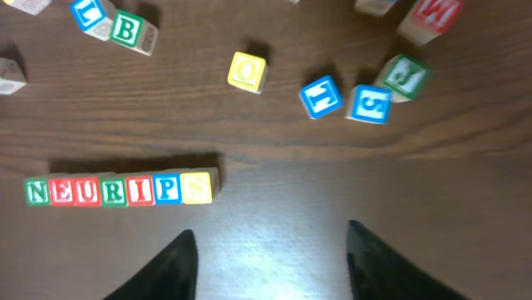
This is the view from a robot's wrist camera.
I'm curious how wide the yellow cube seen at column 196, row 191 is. 0.029 metres.
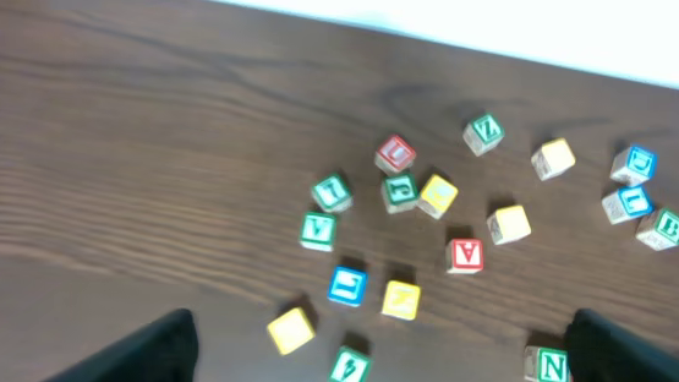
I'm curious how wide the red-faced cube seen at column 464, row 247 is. 0.036 metres.
